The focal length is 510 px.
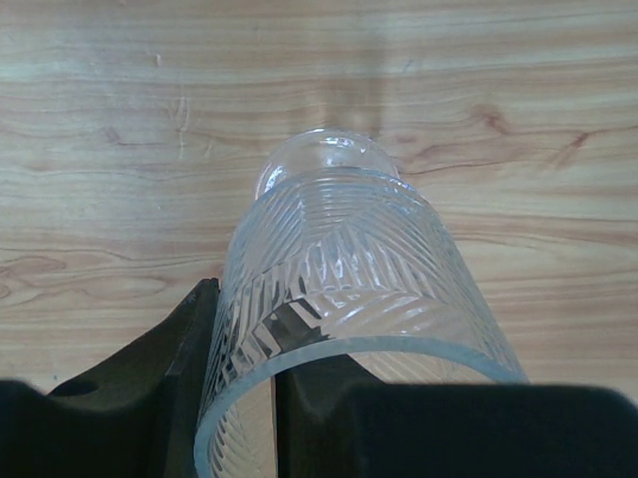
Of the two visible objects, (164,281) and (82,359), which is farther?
(82,359)

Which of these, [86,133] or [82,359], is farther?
[82,359]

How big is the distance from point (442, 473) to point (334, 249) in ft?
0.26

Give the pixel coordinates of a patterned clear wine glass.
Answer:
(348, 265)

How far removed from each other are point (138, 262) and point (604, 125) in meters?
0.22

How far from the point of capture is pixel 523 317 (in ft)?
0.91

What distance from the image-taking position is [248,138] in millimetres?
216

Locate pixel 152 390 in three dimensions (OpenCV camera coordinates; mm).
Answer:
(-23, 21, 69)

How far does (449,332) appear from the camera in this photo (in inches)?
3.75

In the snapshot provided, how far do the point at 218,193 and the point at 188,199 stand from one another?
0.01 m

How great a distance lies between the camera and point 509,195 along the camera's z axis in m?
0.24

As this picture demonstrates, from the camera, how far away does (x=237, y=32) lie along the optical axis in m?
0.19

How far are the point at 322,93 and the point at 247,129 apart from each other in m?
0.04

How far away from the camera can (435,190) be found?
0.771 ft

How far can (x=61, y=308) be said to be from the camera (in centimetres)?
26.0

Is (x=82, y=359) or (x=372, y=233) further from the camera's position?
(x=82, y=359)

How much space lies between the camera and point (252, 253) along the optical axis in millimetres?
121

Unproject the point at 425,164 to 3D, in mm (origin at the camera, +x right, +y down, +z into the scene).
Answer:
(46, -33, 228)
